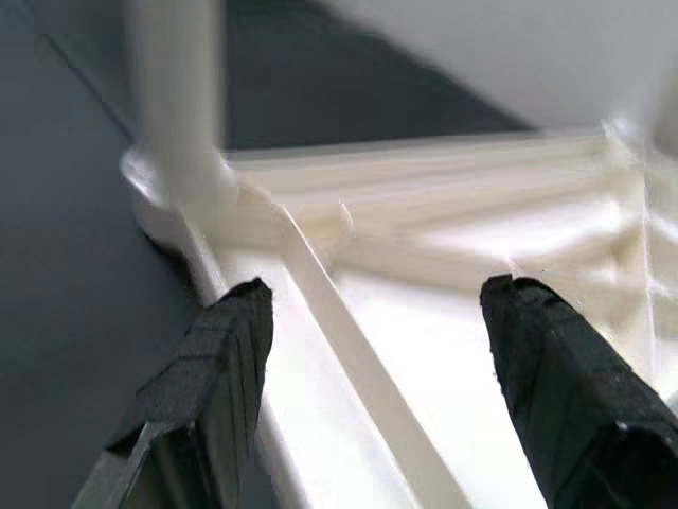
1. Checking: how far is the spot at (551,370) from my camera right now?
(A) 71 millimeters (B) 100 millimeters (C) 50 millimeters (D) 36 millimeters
A
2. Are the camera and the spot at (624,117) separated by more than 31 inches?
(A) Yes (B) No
B
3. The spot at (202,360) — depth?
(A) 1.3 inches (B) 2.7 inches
B
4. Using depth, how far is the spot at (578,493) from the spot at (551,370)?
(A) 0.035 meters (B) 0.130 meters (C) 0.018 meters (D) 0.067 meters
C
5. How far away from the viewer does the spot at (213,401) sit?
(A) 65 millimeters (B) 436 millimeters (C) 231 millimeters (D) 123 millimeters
A
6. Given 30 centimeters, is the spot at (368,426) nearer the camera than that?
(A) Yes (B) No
A
